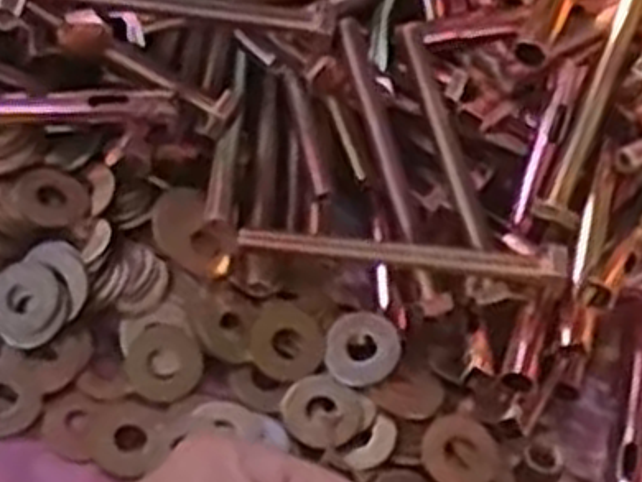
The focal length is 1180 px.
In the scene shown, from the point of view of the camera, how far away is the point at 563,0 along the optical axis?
41.5 cm

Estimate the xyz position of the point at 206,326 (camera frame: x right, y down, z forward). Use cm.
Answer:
(-3.7, 2.8, 38.4)

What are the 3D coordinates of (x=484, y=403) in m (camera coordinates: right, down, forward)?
(0.054, 0.054, 0.407)

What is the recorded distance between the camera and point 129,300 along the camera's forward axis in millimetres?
384

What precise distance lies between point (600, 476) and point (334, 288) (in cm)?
10.6

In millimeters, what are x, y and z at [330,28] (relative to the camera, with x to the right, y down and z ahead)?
(3, -71, 395)

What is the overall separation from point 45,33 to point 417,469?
0.634ft

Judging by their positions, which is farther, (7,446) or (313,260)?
(313,260)

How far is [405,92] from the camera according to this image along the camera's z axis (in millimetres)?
425

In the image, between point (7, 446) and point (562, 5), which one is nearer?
point (7, 446)

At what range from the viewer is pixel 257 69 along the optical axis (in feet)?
1.443

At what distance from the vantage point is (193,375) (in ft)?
1.252

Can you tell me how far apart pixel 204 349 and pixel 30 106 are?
104 mm

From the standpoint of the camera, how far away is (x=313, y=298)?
40.0 centimetres

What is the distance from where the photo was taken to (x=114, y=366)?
382 millimetres

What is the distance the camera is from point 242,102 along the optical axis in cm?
43.0

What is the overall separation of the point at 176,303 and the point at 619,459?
0.150 metres

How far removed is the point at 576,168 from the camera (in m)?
0.414

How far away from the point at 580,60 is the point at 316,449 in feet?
0.533

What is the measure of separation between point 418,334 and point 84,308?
115 millimetres
